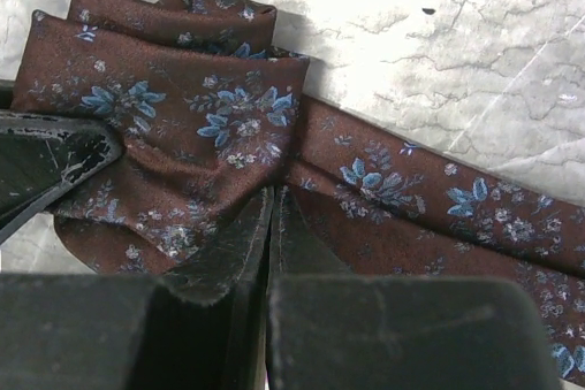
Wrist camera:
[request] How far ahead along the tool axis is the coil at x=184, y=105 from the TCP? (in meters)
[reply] 0.011 m.
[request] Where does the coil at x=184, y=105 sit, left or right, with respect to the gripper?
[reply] The coil at x=184, y=105? left.
